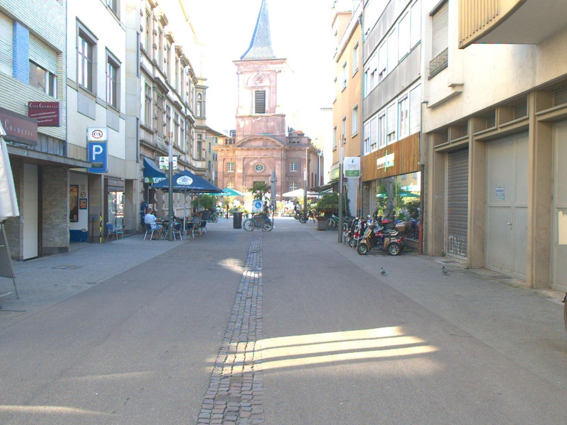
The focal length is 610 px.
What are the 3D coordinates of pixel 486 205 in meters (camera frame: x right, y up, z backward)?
(5.09, 0.16, -15.57)

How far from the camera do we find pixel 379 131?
27353 mm

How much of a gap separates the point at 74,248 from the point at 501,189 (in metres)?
13.9

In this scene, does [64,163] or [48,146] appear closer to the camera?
[64,163]

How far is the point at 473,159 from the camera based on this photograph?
51.2 ft

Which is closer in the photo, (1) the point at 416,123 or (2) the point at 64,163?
(2) the point at 64,163

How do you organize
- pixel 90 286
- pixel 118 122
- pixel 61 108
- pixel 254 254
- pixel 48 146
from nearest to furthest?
1. pixel 90 286
2. pixel 61 108
3. pixel 48 146
4. pixel 254 254
5. pixel 118 122

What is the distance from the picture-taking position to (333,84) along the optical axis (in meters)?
45.1

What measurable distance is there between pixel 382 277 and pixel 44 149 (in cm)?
1004

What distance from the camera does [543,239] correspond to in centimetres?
1204

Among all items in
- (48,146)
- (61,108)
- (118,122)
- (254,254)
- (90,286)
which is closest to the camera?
(90,286)

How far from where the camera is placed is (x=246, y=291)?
11.8m

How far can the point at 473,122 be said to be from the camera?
15607 mm

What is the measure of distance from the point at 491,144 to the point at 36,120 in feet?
37.9

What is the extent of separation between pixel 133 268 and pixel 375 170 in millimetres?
15659

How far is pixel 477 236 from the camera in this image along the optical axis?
15.6 metres

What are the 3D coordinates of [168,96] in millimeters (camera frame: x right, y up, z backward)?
(-7538, 7301, -40006)

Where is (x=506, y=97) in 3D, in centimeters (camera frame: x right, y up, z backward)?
(472, 233, -1314)

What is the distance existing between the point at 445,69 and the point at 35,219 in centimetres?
1267

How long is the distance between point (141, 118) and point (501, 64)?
21.4 meters

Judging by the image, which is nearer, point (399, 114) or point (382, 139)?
point (399, 114)

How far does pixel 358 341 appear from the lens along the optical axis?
7.17 meters

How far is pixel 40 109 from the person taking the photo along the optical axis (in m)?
15.5
